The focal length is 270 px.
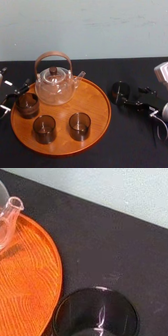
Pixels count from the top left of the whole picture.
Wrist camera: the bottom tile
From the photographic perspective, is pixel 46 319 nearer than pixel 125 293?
Yes

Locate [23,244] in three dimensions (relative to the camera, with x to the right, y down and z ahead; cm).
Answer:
(-7.9, -0.9, 35.9)

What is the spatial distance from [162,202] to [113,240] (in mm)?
91

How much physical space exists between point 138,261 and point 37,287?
129 mm

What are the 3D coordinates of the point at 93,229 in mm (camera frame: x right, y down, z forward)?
(14, -31, 392)

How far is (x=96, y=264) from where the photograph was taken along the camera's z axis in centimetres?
33.1

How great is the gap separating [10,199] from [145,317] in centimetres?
17.7

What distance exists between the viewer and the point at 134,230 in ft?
1.28

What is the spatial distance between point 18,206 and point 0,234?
0.04 meters

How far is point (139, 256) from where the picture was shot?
1.123 ft

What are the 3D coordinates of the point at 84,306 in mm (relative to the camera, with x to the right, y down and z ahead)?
(0, 49, 233)

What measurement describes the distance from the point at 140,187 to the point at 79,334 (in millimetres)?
241

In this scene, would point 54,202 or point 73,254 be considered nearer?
point 73,254

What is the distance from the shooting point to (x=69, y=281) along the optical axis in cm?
30.8

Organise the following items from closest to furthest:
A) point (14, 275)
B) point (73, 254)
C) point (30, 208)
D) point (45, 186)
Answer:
point (14, 275), point (73, 254), point (30, 208), point (45, 186)

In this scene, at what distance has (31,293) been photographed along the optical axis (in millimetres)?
290

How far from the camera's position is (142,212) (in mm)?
412

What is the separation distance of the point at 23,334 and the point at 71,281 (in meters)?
0.09

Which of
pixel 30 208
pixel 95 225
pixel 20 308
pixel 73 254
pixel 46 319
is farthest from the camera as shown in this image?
pixel 30 208

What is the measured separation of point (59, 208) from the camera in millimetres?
440

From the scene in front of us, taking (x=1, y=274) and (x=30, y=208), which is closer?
(x=1, y=274)

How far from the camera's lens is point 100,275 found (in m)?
0.32

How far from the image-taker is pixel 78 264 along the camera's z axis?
330mm
